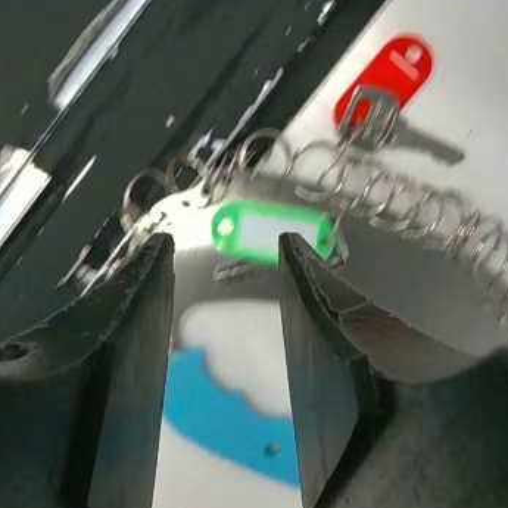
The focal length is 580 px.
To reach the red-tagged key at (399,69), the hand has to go right.
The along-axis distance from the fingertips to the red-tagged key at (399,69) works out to 9.7 cm.
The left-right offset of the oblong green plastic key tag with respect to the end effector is 0.7 cm to the right.
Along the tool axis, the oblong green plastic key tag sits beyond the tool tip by 5.0 cm.
